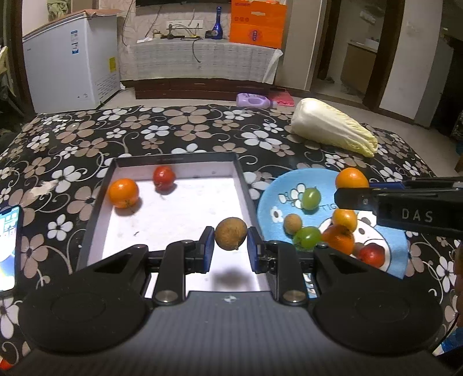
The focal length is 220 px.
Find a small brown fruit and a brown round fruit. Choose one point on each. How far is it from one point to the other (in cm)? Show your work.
Small brown fruit: pixel (292, 223), depth ≈ 23.5 cm
Brown round fruit: pixel (230, 233), depth ≈ 14.9 cm
Difference across the image ≈ 7.1 cm
Depth difference = 23.5 - 14.9 = 8.6 cm
Total distance = sqrt(difference across the image^2 + depth difference^2) = sqrt(7.1^2 + 8.6^2) = 11.2 cm
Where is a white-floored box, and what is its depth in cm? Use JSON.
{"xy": [173, 219], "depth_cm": 25.2}
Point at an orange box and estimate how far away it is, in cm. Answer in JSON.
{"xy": [256, 22], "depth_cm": 128.7}
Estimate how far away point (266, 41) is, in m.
1.395
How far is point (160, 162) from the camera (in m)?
0.285
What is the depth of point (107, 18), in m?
1.203
